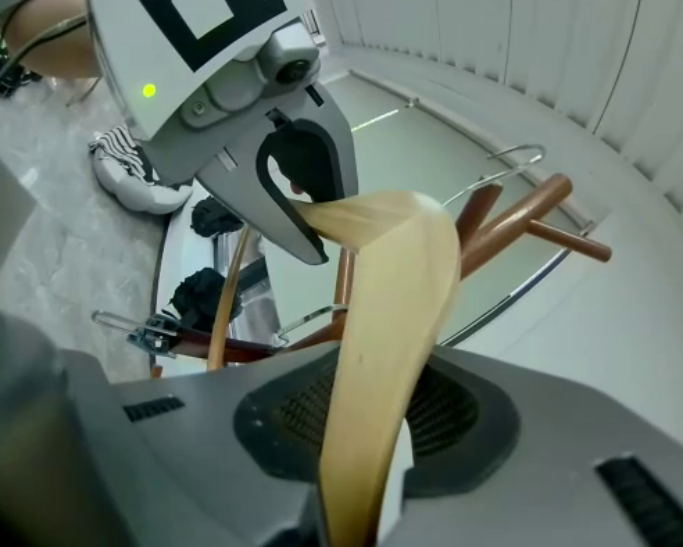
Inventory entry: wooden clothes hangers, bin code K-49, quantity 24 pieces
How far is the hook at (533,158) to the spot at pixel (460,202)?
0.529m
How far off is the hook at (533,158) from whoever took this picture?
0.762m
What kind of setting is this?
Indoors, in a room with a grey floor and white walls
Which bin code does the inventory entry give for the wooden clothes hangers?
The bin code given for the wooden clothes hangers is K-49.
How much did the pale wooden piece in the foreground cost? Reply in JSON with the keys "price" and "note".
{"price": null, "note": "The price can't be told from the photo."}
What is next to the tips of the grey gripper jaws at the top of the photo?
A pale, curved wooden piece that looks like part of a clothes hanger is next to the jaw tips.
